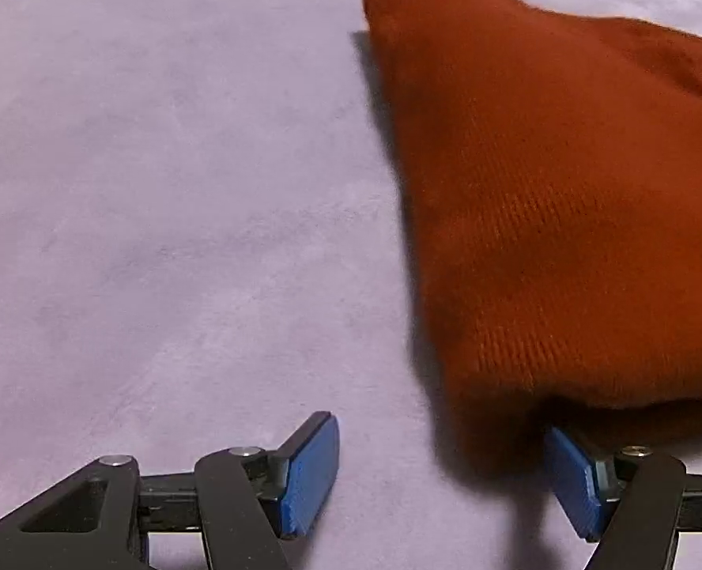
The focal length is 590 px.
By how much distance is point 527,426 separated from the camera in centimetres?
14.9

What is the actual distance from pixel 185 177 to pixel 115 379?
0.091 m

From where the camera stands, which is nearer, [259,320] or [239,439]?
[239,439]

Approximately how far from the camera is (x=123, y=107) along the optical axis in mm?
252

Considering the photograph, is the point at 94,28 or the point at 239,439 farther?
the point at 94,28

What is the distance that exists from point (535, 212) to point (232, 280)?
0.101 meters

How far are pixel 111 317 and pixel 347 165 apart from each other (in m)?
0.112

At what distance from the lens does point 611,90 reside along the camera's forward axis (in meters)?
0.205

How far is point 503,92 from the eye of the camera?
0.197m

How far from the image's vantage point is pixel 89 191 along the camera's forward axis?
0.714ft

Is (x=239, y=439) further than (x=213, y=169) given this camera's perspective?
No

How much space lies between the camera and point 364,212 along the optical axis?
0.222 meters

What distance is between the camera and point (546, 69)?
202 millimetres

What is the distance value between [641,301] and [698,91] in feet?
0.537

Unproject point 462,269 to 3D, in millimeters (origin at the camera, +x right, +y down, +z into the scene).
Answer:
(32, -5, 166)

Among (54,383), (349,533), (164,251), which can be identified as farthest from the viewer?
(164,251)

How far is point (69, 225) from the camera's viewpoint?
8.13 inches

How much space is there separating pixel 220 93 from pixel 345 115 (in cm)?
6.1

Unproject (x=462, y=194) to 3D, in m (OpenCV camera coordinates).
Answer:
(0.035, -0.028, 0.182)

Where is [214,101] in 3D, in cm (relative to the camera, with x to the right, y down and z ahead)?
(-6.5, -8.4, 25.9)

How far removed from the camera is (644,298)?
0.146 meters

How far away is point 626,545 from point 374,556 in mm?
88

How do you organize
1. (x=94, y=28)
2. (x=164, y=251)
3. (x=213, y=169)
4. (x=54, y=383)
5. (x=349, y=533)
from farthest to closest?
(x=94, y=28)
(x=213, y=169)
(x=164, y=251)
(x=54, y=383)
(x=349, y=533)
